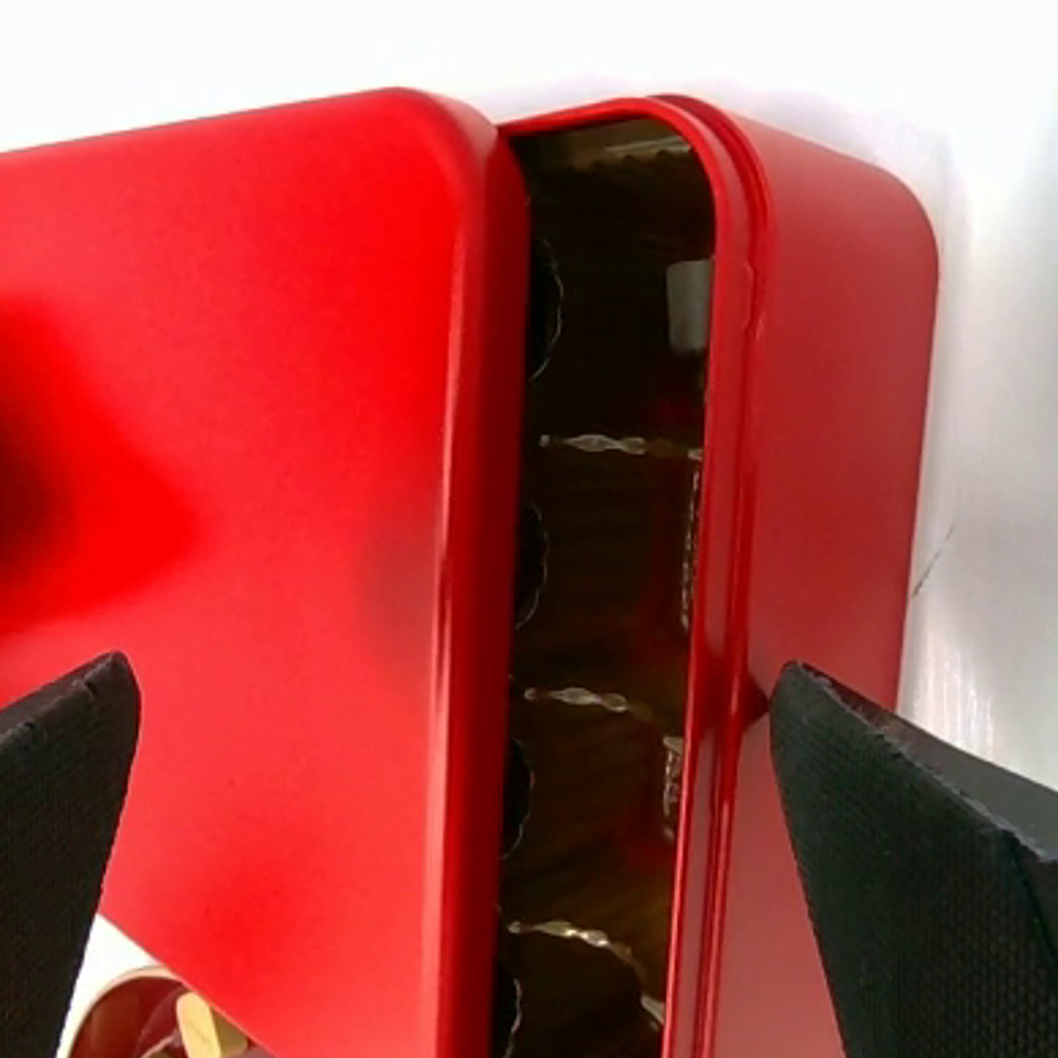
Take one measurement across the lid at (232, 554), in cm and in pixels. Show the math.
True span ≈ 17.4 cm
Edges: (232, 118), (232, 1015)
Span in pixels = 1015 − 118 = 897 px
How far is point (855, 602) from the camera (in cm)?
16.8
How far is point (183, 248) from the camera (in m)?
0.19
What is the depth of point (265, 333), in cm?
18.0
